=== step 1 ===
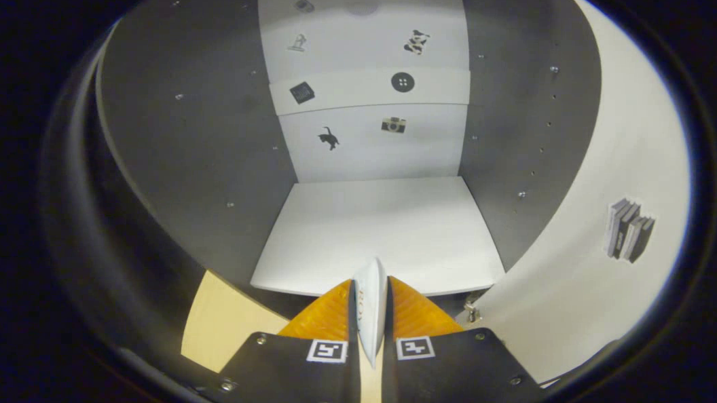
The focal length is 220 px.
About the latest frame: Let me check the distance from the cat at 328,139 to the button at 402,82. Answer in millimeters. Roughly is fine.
181 mm
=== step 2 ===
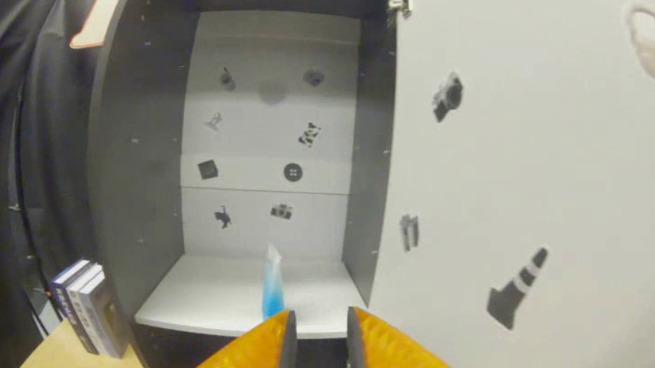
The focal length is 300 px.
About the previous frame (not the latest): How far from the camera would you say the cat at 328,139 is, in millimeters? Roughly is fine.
402 mm
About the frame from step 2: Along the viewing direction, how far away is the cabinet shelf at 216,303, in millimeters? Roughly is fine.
386 mm
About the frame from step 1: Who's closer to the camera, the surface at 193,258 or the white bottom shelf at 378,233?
The surface at 193,258
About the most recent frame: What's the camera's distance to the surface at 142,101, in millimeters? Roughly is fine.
362 mm
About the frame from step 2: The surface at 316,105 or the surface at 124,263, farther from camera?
The surface at 316,105
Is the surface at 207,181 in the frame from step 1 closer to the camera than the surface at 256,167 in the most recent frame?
Yes
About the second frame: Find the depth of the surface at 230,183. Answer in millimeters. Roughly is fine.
577 mm
